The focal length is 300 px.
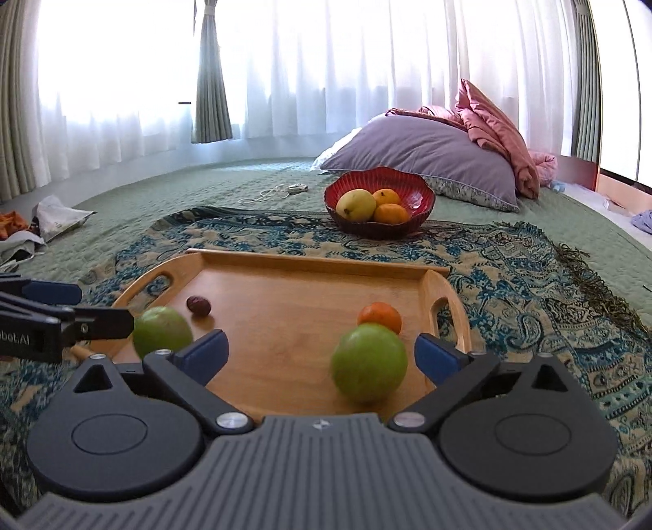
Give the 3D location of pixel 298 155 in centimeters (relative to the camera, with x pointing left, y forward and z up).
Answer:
(14.6, 172.3, 62.2)

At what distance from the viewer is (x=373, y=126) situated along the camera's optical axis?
103.3cm

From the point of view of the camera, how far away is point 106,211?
2.700 ft

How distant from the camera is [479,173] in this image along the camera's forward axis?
0.775m

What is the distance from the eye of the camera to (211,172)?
1.434 metres

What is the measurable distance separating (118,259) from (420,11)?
1717 mm

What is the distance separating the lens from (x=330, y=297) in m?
0.350

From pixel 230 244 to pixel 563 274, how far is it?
57.2cm

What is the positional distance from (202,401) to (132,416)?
1.8cm

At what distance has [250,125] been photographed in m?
1.703

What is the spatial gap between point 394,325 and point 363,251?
23.5cm

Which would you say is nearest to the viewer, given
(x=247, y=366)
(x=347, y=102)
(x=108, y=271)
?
(x=247, y=366)

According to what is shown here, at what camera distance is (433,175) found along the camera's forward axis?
834mm

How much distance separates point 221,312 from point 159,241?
32.3 cm

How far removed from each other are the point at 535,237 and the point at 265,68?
166.3 cm

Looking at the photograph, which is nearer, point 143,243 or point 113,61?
point 143,243

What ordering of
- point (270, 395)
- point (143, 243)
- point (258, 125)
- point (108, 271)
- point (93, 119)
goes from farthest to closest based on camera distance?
point (258, 125)
point (93, 119)
point (143, 243)
point (108, 271)
point (270, 395)

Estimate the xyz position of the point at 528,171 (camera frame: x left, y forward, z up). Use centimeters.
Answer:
(-67.1, 79.5, 29.1)

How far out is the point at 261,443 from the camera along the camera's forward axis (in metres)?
0.050

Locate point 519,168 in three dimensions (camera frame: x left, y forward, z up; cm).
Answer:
(-63.2, 79.8, 29.6)

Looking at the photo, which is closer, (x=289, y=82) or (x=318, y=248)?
(x=318, y=248)

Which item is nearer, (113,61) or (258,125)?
(113,61)

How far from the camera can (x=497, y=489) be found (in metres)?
0.033
